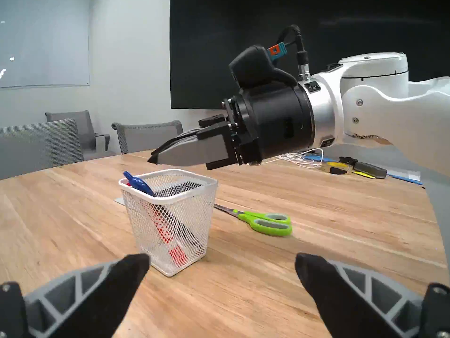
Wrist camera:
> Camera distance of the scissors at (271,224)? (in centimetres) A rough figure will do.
Roughly 40 centimetres.
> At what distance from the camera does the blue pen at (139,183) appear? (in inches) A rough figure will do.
10 inches from the camera.
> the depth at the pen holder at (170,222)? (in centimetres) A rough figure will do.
The depth is 25 centimetres.
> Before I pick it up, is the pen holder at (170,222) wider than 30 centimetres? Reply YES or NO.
NO
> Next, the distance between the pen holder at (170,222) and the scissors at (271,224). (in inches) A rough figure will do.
~8 inches
